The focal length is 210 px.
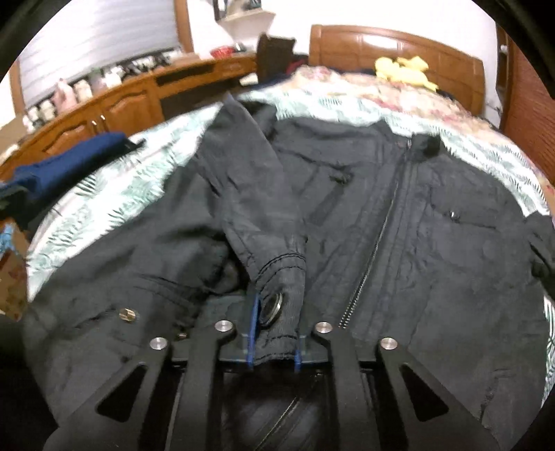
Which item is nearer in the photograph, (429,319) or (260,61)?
(429,319)

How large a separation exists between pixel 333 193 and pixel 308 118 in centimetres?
23.1

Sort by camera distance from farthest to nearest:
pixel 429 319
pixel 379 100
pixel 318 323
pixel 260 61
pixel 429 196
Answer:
pixel 260 61, pixel 379 100, pixel 429 196, pixel 429 319, pixel 318 323

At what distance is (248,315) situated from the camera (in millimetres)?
83

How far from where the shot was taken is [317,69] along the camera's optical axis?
1153 millimetres

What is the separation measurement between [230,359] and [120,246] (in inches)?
7.30

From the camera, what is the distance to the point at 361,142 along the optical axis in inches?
12.76

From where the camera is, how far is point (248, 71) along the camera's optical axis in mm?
1403

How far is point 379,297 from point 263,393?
0.333 feet

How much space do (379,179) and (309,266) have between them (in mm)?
169

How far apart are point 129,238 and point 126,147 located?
0.303m

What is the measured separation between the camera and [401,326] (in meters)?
0.115

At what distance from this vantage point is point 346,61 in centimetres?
117.0

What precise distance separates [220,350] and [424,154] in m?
0.403

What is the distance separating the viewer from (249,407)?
3.45 inches

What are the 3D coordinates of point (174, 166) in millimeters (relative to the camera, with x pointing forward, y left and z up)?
(331, 168, 109)

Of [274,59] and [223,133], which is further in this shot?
[274,59]

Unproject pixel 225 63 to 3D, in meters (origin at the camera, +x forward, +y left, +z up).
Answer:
(1.189, 0.340, 1.221)

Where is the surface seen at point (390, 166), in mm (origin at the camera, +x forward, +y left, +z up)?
(267, -174, 92)

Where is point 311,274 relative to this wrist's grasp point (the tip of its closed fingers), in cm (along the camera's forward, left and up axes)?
(2.6, -2.9, 0.3)

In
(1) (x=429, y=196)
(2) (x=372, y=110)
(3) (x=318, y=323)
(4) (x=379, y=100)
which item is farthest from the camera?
(4) (x=379, y=100)

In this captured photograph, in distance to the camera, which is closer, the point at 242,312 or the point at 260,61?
the point at 242,312

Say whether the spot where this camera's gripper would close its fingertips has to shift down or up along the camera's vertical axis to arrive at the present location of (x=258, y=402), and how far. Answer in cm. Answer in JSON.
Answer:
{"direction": "down", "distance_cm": 6.0}

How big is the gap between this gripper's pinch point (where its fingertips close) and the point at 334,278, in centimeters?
5.1

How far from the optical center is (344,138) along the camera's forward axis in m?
0.335

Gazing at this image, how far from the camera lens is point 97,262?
15.8 cm

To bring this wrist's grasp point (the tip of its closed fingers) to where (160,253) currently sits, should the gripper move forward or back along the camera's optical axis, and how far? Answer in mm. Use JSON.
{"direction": "forward", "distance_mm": 38}
